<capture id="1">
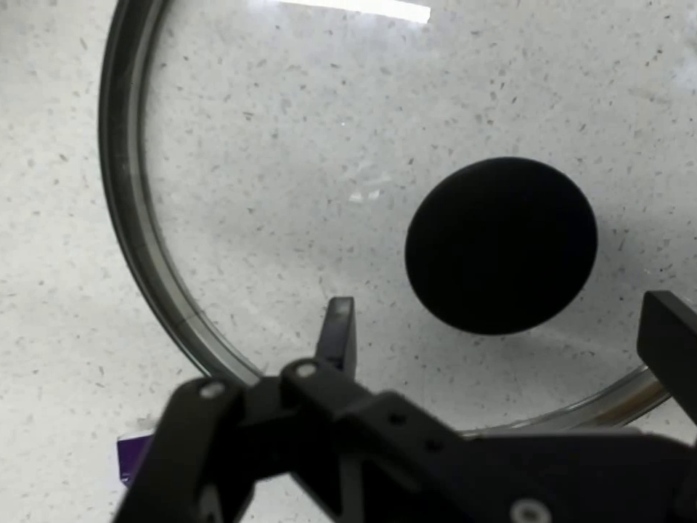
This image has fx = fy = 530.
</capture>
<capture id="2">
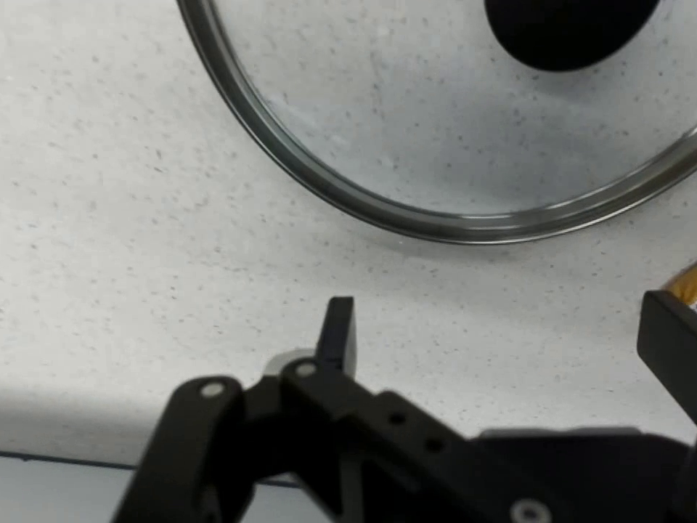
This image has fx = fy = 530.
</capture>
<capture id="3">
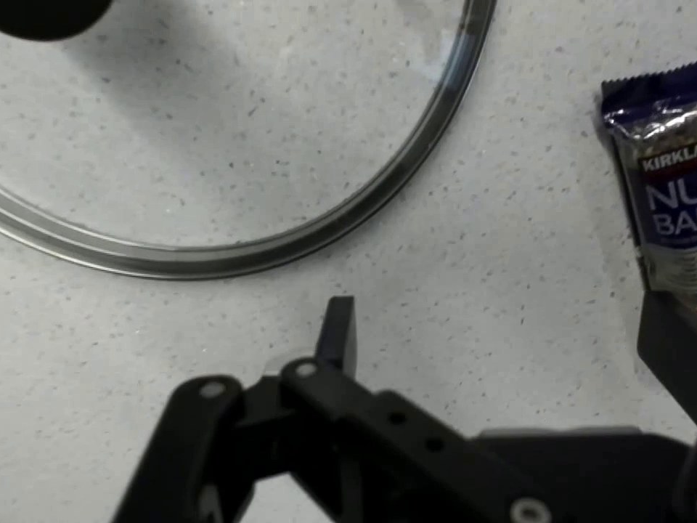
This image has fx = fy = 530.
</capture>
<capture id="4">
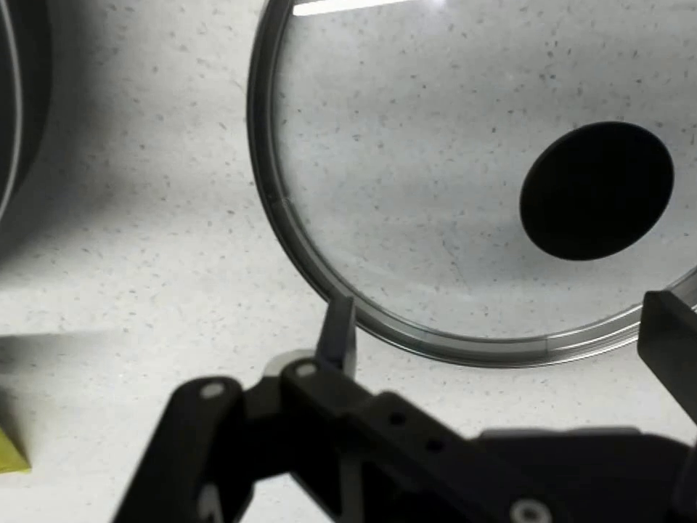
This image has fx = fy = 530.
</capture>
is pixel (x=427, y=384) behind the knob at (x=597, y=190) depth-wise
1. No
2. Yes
2
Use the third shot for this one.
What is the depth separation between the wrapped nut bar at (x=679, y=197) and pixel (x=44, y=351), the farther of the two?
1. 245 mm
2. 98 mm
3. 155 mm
2
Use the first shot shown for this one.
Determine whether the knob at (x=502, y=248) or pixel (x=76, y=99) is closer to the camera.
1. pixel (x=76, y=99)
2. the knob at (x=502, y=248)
2
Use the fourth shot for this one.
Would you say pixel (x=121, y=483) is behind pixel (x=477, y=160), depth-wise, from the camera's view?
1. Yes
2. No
1
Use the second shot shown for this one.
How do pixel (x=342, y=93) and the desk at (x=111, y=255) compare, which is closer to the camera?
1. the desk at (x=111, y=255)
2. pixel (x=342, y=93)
2
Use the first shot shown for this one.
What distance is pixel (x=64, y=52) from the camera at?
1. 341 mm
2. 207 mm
2
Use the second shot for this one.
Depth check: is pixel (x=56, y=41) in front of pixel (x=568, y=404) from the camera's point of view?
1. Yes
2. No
1
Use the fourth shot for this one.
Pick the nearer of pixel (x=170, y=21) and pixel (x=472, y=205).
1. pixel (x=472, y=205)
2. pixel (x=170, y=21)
2
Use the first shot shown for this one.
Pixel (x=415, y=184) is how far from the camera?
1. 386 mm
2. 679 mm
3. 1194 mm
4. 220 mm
4
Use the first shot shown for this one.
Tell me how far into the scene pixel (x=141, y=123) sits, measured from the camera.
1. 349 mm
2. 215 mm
2
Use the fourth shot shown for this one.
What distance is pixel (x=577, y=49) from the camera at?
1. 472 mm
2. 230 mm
2
